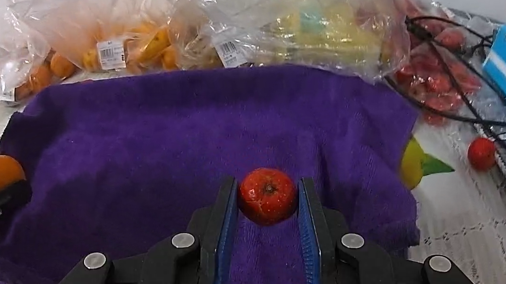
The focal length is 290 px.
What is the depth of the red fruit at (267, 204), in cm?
11.7
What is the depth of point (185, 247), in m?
0.07
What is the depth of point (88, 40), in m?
0.30
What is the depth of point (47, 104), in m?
0.26
